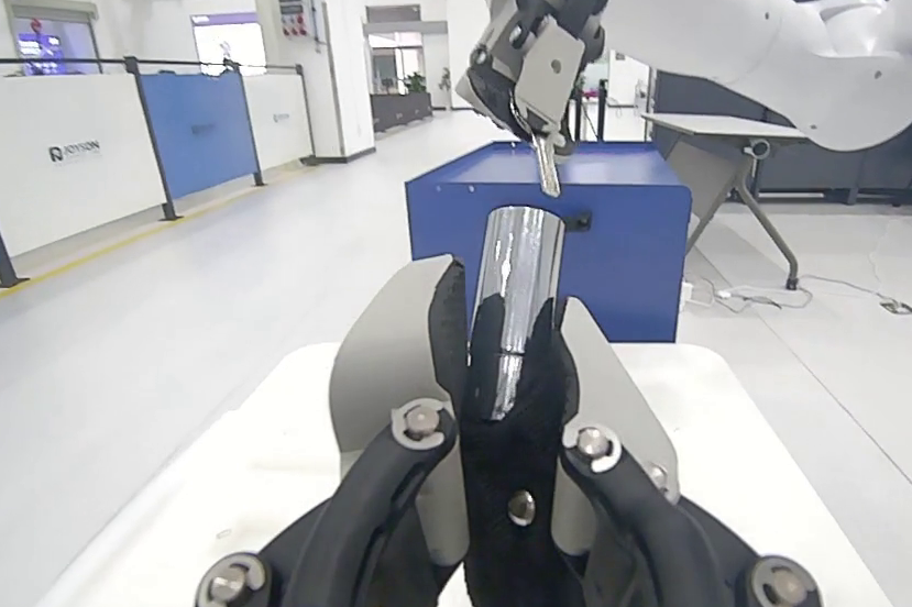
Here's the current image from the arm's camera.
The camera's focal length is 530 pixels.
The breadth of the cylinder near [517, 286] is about 2 centimetres.
